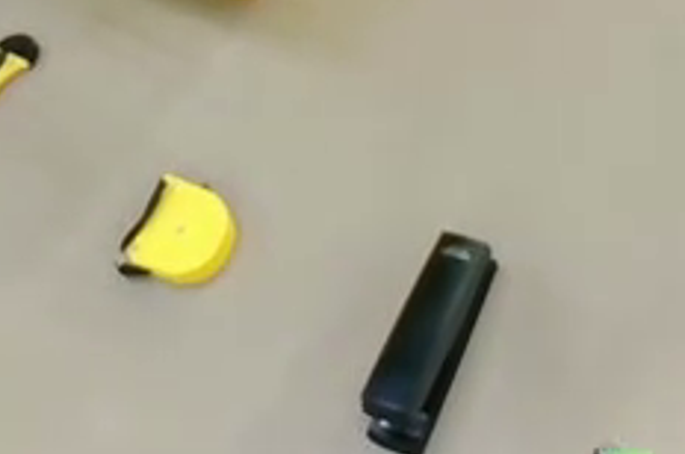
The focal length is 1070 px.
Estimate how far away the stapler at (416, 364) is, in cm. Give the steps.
Physical span ~ 11.9 cm
Edges: (384, 445), (467, 237)
Apparent span = sqrt((467 - 384)**2 + (445 - 237)**2) = 224 px
Depth = focal length * physical span / apparent span = 1070 * 11.9 / 224 = 56.8 cm
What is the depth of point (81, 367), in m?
0.628
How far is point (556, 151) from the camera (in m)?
0.617
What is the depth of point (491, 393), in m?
0.557
